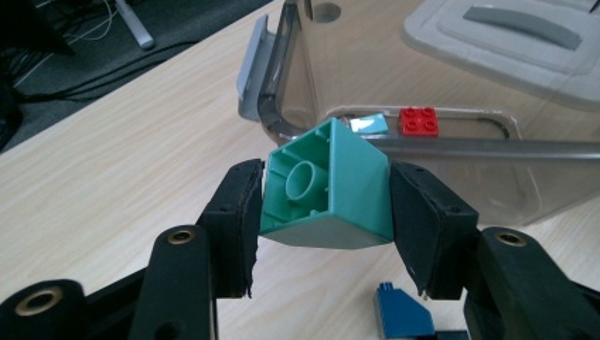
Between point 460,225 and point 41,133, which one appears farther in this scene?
point 41,133

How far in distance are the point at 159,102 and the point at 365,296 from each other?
1.053 ft

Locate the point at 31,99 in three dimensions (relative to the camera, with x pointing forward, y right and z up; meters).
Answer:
(1.379, -1.213, 0.319)

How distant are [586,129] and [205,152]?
1.239 ft

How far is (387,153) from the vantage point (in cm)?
15.4

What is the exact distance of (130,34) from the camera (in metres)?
1.569

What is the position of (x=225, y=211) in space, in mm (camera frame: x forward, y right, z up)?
(74, -18, -10)

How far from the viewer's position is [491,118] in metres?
0.308

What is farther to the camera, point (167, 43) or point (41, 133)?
point (167, 43)

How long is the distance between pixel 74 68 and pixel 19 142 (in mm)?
444

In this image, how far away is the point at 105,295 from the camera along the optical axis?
6.3cm

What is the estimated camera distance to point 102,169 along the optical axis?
0.332 m

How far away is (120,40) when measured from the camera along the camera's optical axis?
155.2cm

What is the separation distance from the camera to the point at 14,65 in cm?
153.2

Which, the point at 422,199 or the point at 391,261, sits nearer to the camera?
the point at 422,199

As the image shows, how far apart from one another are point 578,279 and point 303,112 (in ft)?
0.799

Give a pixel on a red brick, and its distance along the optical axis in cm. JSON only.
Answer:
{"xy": [419, 122], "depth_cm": 29.0}

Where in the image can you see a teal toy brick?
[326, 187]

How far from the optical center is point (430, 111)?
0.293m
